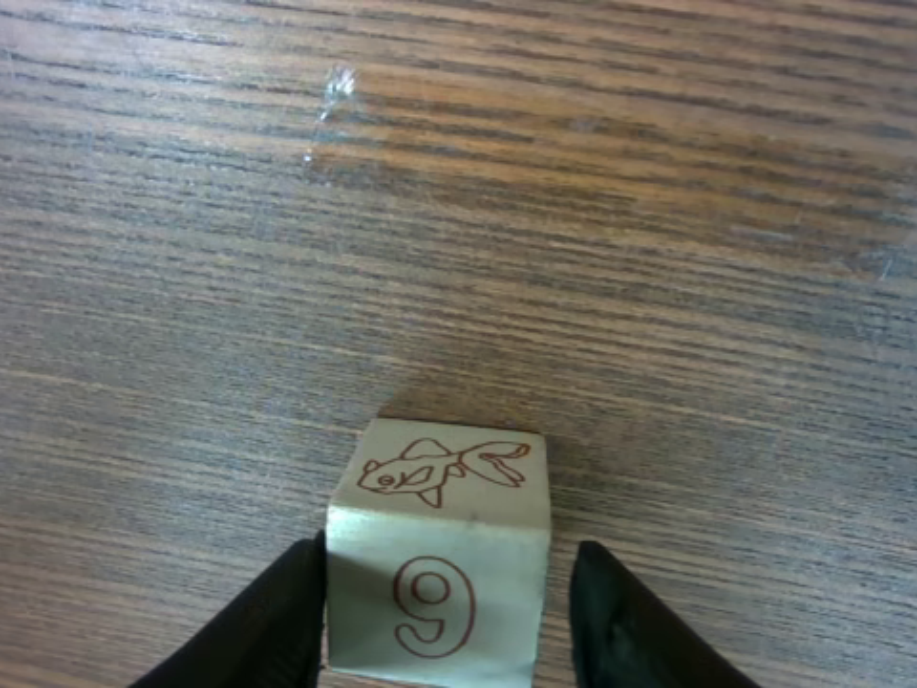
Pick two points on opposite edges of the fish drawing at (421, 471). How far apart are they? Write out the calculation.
True span ≈ 2.4 cm
Opposite edges: (364, 469), (522, 477)
Apparent span = √((522 - 364)² + (477 - 469)²) = 158 px
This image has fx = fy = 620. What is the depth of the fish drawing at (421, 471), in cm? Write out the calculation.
Distance from the camera = focal length · true span / apparent span = 620 · 2.4 / 158 = 9.4 cm
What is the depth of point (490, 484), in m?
0.090
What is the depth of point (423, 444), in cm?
10.1
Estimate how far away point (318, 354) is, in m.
0.108
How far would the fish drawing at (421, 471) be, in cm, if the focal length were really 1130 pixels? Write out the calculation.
Distance from the camera = focal length · true span / apparent span = 1130 · 2.4 / 158 = 17.2 cm
